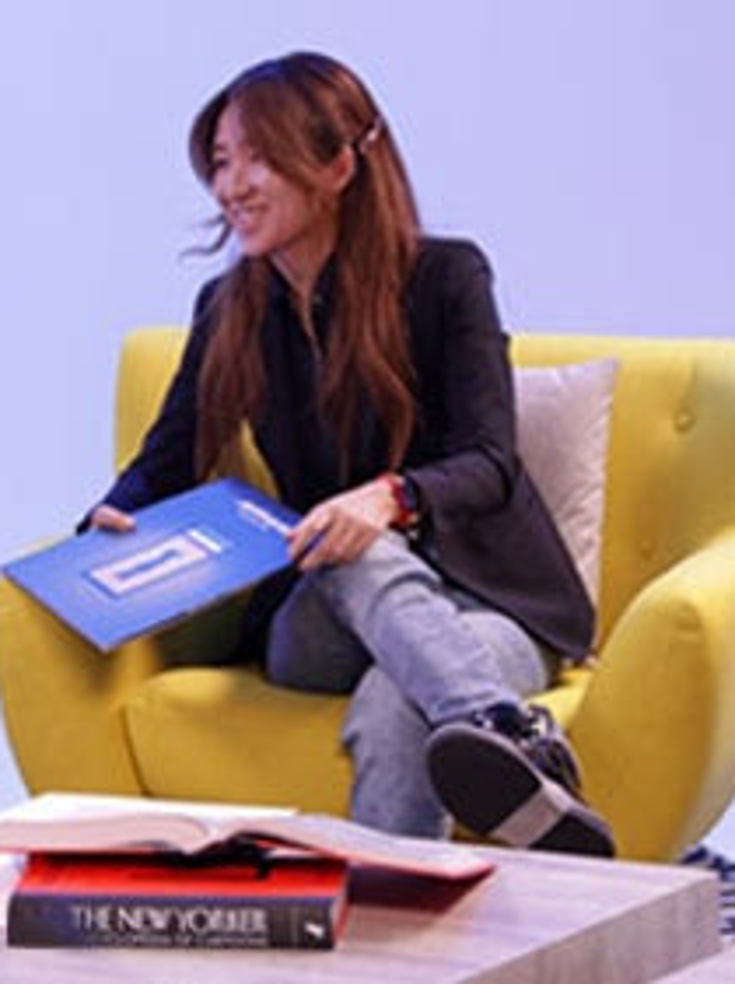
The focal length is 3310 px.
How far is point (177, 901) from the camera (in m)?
2.811
